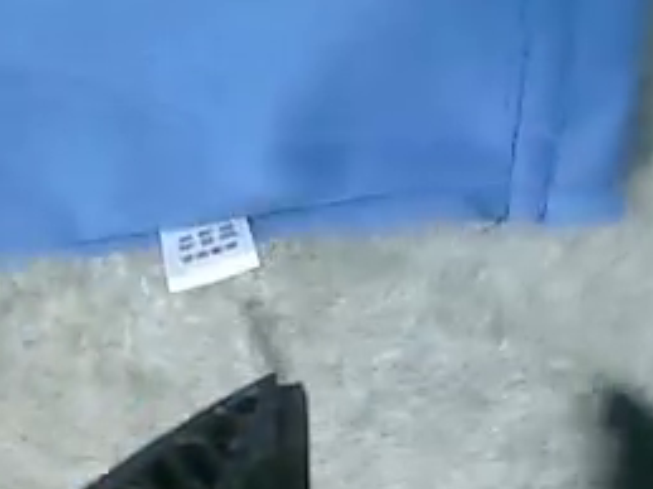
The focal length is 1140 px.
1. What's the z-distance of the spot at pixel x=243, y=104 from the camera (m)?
0.190 meters
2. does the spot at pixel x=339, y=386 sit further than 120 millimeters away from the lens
Yes
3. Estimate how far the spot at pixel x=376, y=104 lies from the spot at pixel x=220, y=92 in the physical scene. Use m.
0.026 meters
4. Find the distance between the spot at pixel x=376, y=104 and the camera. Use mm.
188 millimeters
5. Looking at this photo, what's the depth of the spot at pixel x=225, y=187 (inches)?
7.7 inches
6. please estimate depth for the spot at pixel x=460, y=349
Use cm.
20.6 centimeters
